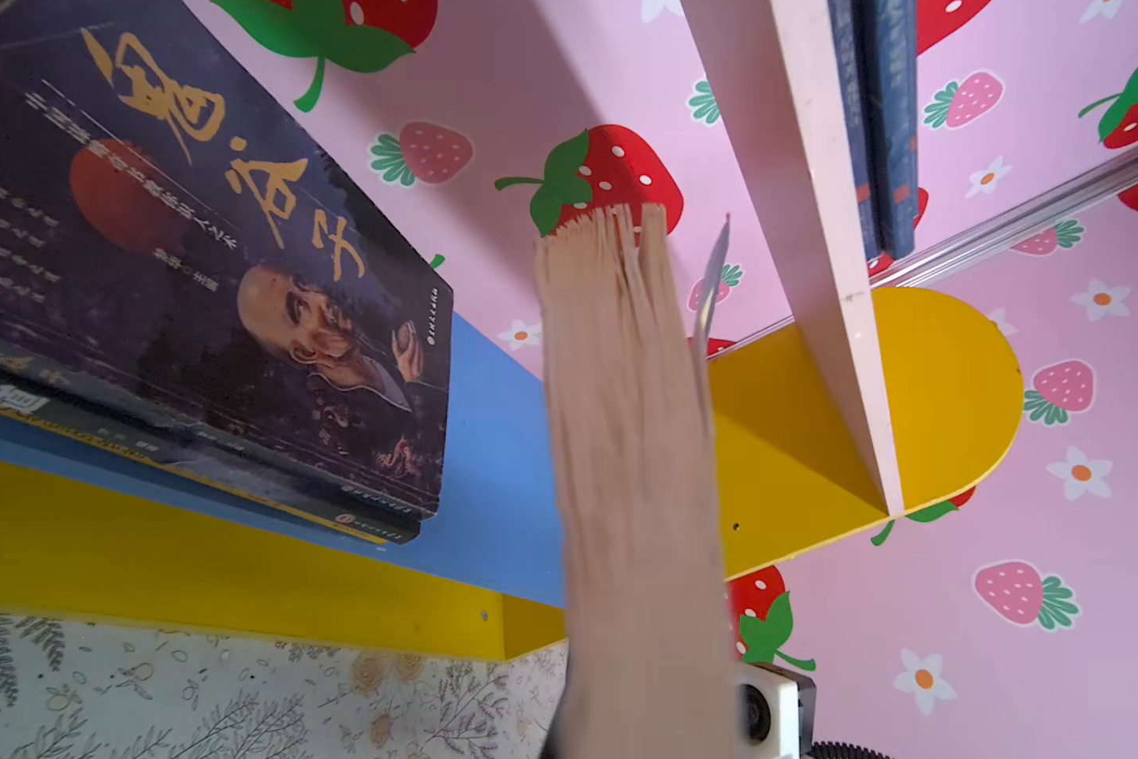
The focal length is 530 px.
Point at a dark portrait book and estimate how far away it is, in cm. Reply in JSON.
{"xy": [141, 235], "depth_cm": 18.5}
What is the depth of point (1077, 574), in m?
0.60
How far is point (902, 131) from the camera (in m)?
0.15
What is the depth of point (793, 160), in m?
0.17
